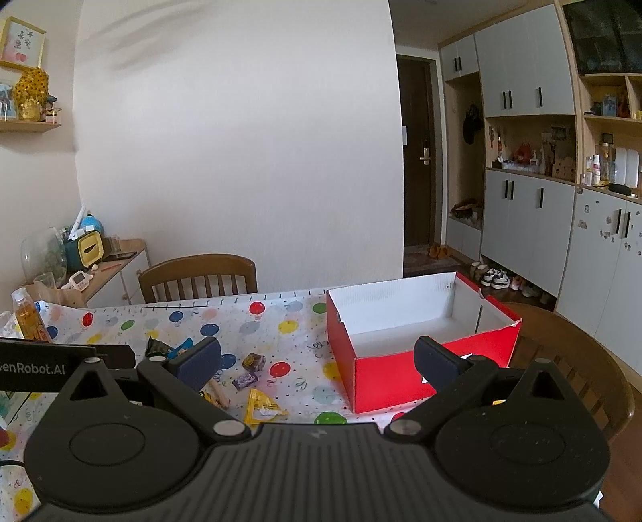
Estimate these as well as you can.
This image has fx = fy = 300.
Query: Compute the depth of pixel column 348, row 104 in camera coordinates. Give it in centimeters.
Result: 121.3 cm
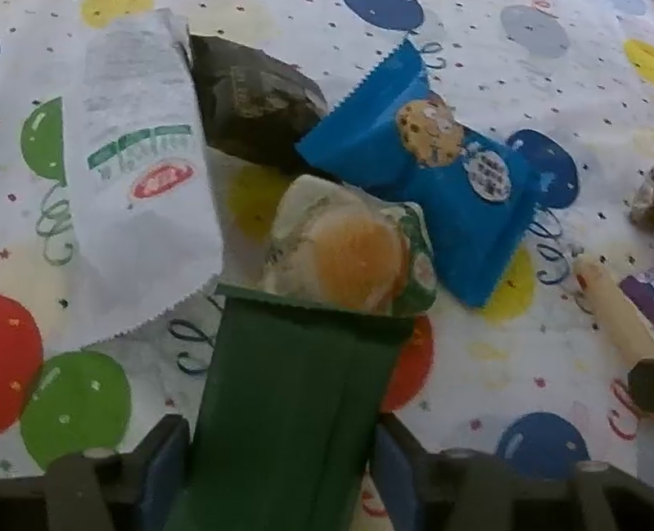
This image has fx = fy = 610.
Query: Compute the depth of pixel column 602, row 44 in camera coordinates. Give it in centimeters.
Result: 33.2 cm
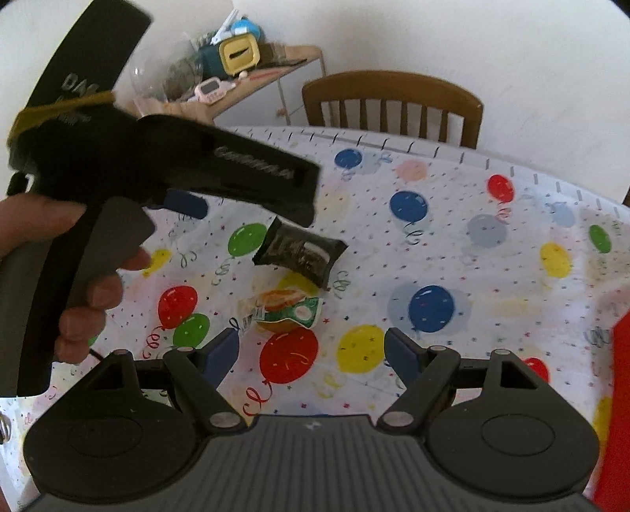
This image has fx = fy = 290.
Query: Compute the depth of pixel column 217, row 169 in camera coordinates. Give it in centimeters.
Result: 10.6 cm
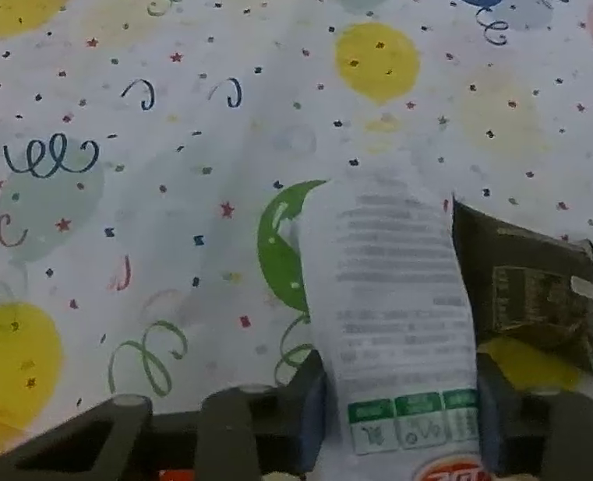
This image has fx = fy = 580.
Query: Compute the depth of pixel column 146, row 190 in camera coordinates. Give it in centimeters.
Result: 20.7 cm
